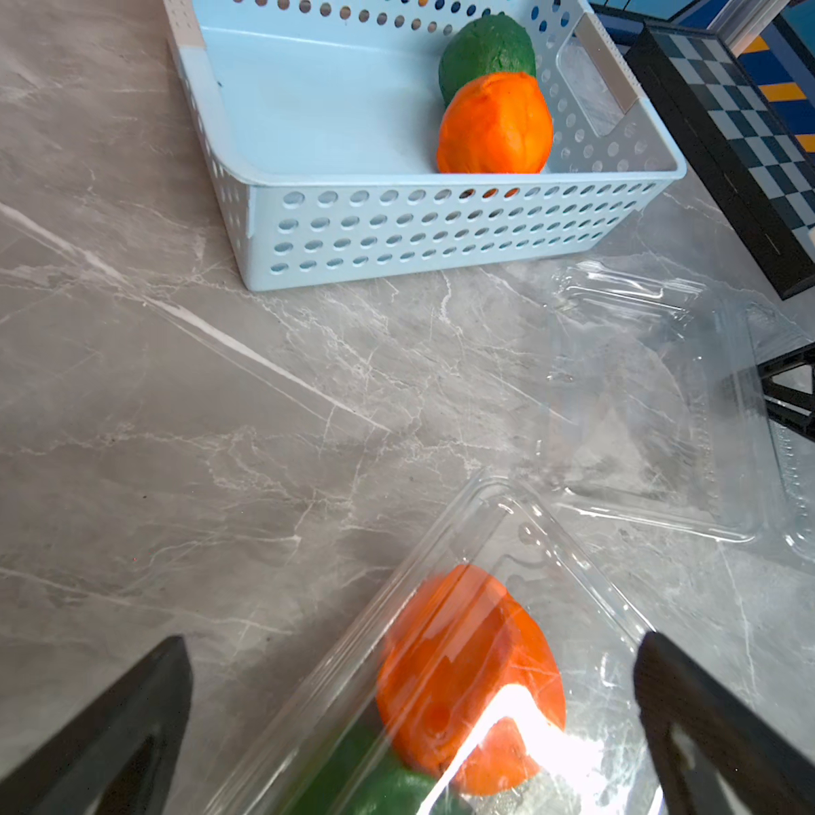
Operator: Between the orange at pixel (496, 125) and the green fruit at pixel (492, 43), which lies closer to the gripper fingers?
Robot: orange
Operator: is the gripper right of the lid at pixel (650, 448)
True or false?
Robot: false
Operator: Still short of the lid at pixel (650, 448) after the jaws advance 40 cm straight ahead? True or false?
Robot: false
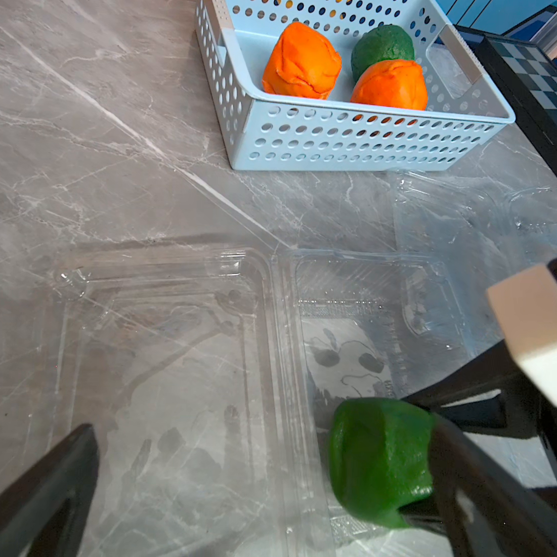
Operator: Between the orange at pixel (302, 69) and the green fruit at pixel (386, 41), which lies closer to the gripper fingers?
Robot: orange
